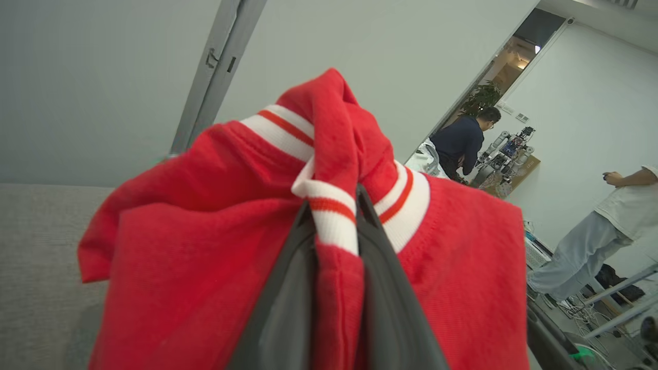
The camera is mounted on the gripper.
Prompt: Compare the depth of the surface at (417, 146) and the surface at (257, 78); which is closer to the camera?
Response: The surface at (257, 78).

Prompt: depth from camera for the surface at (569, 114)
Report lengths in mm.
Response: 2610mm.

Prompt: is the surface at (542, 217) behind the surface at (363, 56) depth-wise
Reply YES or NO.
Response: YES.

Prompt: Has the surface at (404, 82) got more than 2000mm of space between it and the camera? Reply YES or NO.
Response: NO.

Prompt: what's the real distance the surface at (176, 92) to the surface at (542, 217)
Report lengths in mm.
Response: 3514mm.

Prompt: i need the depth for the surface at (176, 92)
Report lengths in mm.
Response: 479mm.

